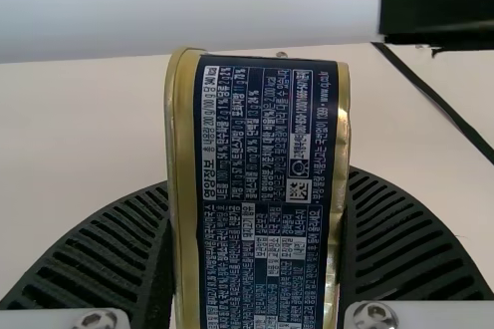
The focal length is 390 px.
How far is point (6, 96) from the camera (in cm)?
32.7
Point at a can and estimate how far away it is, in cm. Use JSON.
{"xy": [258, 126], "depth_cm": 9.9}
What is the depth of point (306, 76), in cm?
9.9
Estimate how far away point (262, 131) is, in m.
0.100
